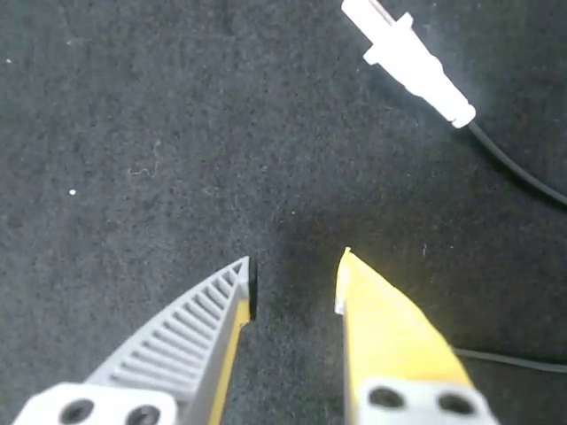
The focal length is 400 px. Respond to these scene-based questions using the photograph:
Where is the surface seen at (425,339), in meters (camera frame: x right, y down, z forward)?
(0.035, 0.030, 0.093)

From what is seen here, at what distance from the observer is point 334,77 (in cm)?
13.5

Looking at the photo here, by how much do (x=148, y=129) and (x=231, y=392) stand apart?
0.099 meters

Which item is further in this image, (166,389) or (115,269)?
(115,269)

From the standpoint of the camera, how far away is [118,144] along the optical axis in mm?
142

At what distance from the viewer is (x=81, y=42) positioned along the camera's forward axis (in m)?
0.140

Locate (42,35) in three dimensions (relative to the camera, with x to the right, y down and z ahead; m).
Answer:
(-0.080, -0.060, 0.140)

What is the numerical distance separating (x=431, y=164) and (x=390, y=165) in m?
0.014

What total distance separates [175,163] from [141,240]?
0.030m

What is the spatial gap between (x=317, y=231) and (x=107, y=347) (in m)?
0.088

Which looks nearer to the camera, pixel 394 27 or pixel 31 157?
pixel 394 27

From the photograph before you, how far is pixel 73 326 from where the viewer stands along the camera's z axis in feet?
0.489

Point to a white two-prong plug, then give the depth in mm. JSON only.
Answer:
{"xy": [412, 63], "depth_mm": 118}

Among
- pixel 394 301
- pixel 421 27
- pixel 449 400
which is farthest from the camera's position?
pixel 421 27

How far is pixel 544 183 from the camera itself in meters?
0.134

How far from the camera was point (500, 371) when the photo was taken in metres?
0.140

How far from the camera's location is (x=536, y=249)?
0.136 m

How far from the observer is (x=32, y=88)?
14.2cm
